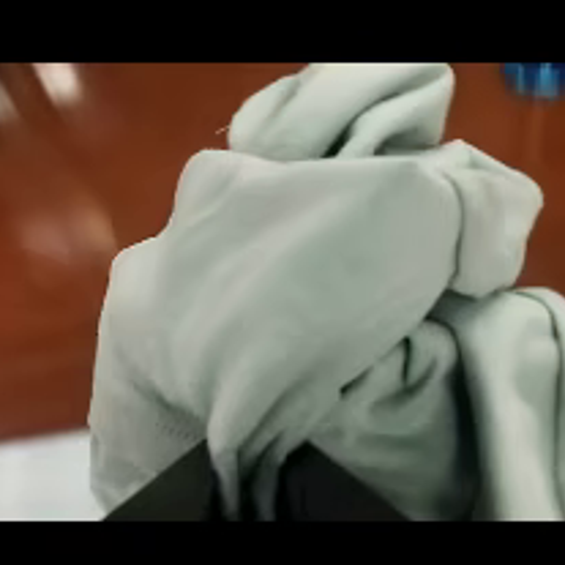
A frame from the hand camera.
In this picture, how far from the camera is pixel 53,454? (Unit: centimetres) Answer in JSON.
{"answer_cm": 54.6}
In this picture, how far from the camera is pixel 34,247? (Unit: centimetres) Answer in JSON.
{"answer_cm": 58.2}
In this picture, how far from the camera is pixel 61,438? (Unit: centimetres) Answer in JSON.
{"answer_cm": 55.3}
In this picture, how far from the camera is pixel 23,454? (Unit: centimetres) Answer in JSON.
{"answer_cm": 54.7}
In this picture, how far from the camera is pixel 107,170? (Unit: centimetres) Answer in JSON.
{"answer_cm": 58.8}
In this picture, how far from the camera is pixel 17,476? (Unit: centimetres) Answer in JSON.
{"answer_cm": 53.8}
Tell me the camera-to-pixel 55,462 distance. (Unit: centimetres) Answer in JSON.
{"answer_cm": 54.4}
